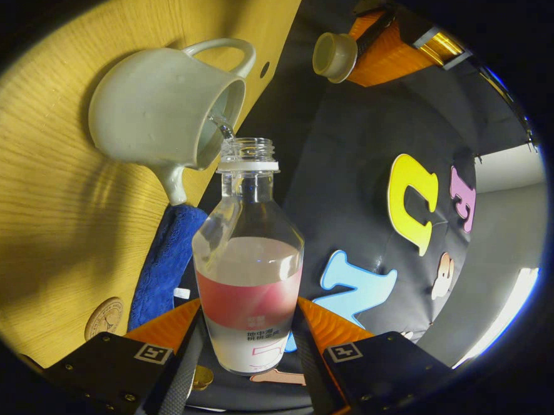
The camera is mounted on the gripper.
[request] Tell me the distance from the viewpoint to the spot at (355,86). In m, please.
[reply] Approx. 0.491 metres
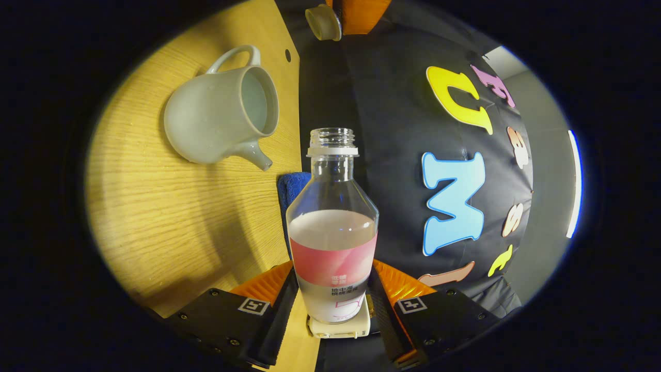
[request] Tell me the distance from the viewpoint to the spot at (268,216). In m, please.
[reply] Approx. 0.255 metres
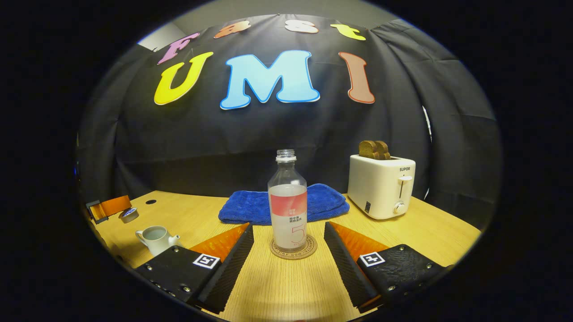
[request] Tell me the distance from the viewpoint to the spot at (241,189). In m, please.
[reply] Approx. 0.472 metres
